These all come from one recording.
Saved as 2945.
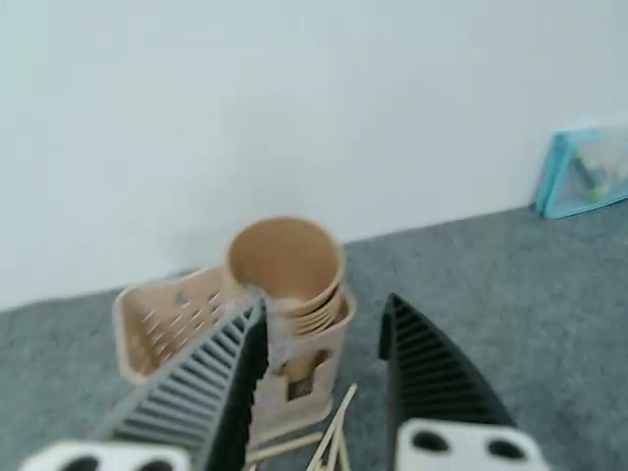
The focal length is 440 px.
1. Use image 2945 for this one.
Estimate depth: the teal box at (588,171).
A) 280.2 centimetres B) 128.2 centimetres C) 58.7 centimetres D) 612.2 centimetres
C)
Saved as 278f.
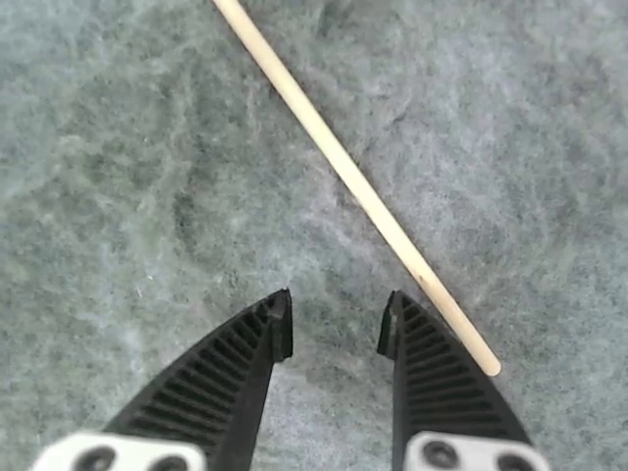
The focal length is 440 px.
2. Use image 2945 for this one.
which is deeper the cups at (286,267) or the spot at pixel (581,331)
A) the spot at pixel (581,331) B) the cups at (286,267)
A)
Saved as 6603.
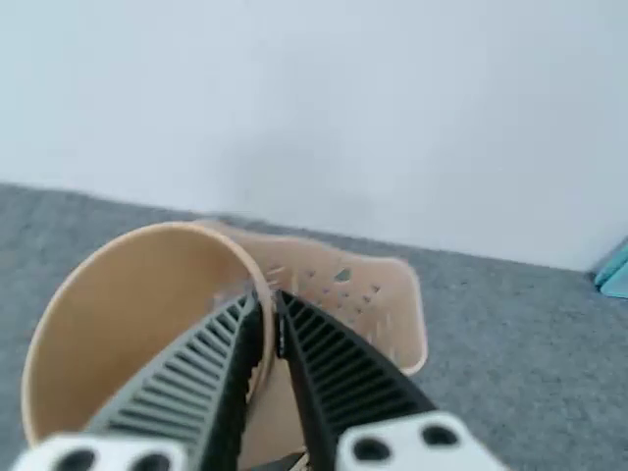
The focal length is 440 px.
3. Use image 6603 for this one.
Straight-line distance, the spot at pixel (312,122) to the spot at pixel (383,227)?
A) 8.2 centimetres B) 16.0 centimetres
B)
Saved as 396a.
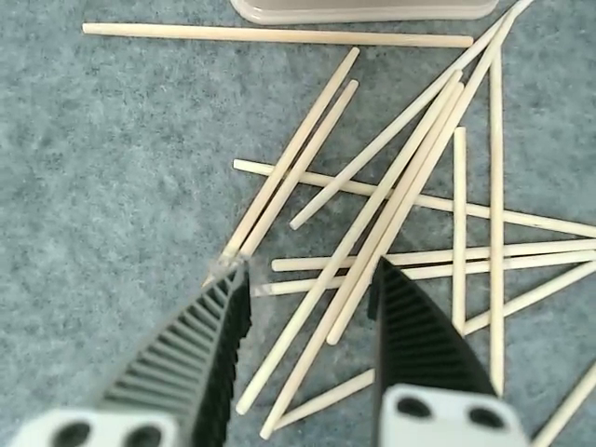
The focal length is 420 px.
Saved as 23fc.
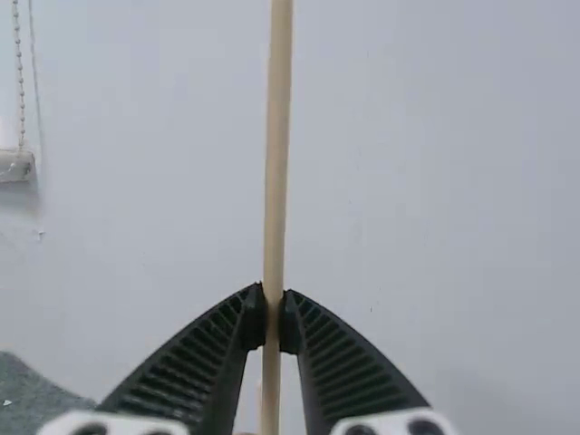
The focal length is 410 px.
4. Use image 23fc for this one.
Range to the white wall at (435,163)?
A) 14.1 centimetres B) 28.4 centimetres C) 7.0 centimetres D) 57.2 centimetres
B)
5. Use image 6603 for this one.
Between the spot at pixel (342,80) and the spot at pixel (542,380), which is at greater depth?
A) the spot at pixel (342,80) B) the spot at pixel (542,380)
B)
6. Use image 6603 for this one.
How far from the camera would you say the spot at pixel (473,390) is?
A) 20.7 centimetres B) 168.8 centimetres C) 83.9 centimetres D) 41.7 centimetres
D)
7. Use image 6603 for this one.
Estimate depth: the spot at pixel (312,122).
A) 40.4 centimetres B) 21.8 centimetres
A)
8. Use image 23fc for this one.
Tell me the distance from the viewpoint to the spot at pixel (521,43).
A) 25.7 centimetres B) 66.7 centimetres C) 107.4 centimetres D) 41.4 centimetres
A)
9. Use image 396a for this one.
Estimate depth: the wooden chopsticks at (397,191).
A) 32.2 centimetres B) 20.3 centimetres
B)
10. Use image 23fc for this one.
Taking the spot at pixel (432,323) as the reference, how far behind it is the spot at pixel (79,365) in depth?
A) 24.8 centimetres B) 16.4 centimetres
B)
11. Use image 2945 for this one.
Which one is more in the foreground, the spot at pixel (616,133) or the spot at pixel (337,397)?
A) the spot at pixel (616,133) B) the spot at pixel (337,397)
B)
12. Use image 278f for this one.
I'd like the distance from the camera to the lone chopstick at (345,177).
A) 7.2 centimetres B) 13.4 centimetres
B)
